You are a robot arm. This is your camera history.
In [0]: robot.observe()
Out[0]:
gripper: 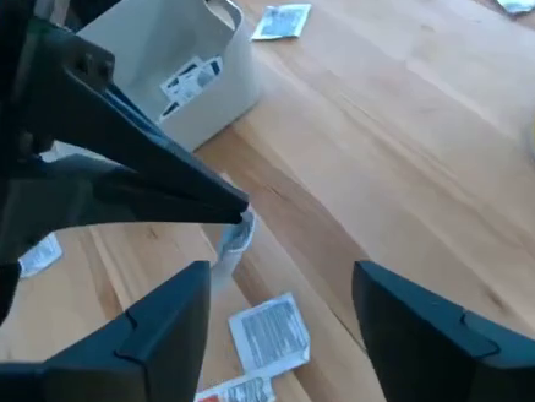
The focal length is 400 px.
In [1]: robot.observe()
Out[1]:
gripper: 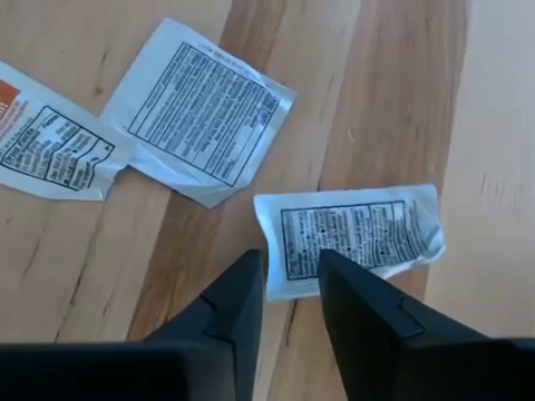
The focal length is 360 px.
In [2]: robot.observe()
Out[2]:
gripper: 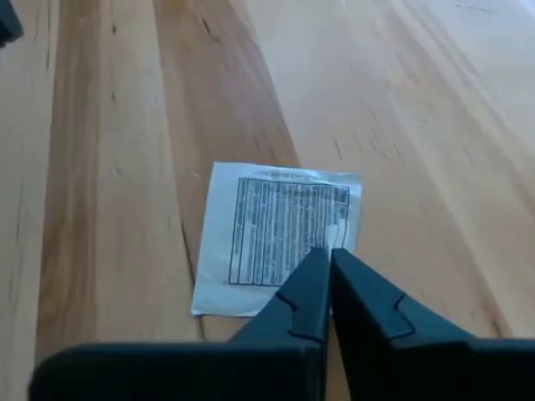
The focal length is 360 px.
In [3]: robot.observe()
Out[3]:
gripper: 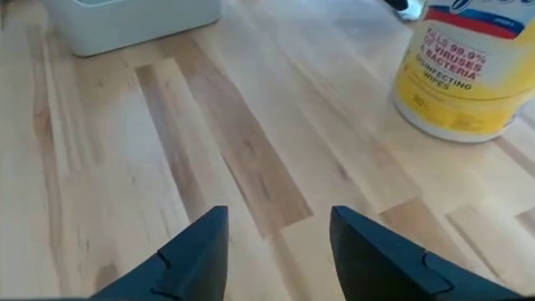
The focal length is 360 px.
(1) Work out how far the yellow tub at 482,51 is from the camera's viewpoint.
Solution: 9.9 in.
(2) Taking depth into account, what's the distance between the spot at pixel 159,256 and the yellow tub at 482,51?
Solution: 10.3 in.
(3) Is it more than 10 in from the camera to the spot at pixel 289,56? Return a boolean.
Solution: True
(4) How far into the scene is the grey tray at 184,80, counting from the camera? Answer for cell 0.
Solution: 15.7 in.
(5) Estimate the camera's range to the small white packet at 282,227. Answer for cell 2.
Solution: 4.7 in.
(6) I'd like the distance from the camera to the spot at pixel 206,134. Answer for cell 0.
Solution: 14.0 in.
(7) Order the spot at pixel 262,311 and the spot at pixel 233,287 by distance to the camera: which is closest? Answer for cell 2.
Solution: The spot at pixel 262,311.
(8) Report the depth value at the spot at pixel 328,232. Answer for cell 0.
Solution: 11.6 in.
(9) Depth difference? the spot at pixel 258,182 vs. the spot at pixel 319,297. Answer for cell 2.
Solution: 2.0 in.
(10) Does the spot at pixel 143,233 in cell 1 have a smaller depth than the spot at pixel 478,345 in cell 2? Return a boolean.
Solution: False
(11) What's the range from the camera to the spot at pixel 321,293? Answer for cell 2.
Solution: 3.0 in.
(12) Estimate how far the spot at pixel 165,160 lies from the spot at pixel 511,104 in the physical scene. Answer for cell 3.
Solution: 10.8 in.
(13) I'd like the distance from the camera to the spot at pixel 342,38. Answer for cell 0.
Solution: 15.0 in.
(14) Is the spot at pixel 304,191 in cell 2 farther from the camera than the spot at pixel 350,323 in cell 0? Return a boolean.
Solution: False
